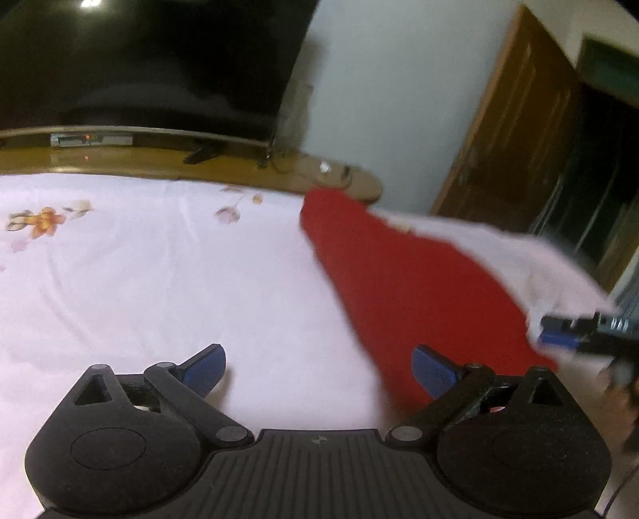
Pixel (98,200) is how far from the camera?
=> The camera is 251 mm from pixel (98,200).
What distance is pixel (381,61) from the camera at?
=> Roughly 927 mm.
From the camera, how far is pixel (261,305)?
=> Roughly 218 mm from the viewpoint.
Report the depth value at pixel (560,228).
=> I'd estimate 2650 mm.
depth from camera for pixel (437,100)
=> Somewhere near 1101 mm.
Using depth, how far is pixel (381,61) from pixel (91,262)?
=> ~1184 mm
